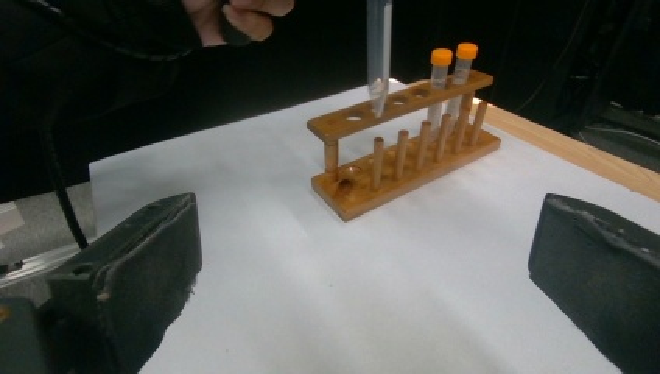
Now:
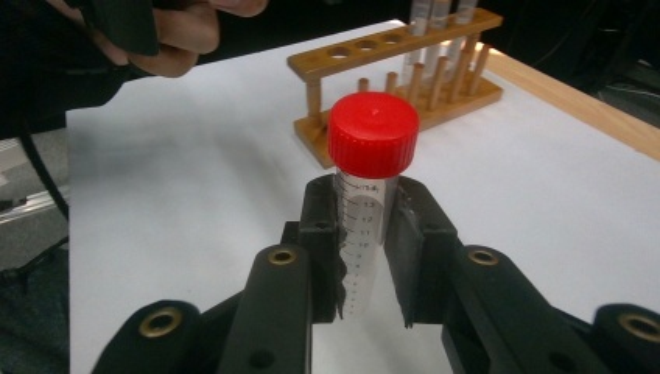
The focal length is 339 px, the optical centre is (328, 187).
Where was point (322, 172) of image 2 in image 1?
[343, 225]
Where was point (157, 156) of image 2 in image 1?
hidden
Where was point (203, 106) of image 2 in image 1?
[221, 166]
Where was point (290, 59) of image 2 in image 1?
[310, 123]
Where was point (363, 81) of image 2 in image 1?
[378, 140]
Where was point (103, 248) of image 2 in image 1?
hidden
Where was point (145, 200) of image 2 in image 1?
hidden
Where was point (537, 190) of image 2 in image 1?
hidden
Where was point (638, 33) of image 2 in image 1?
[606, 79]
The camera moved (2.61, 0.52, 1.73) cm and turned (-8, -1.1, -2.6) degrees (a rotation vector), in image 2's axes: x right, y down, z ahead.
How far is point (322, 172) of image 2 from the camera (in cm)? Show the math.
Same point in image 1: (343, 225)
Lens distortion: small
With the camera's turn undone = (343, 225) rotated by (8, 1.1, 2.6) degrees = (349, 178)
Shift in x = 349 - 322 = 27 px
Pixels from centre = 349 - 328 = 21 px
Depth = (focal length * move right - pixels from centre * move ahead) / shift = (339 * 2.61 - 21 * 1.73) / 27 = (884.79 - 36.33) / 27 = 848.46 / 27 = 31.4 cm
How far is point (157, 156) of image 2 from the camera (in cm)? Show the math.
Same point in image 1: hidden, so can't triangulate
Estimated depth: about 33.8 cm
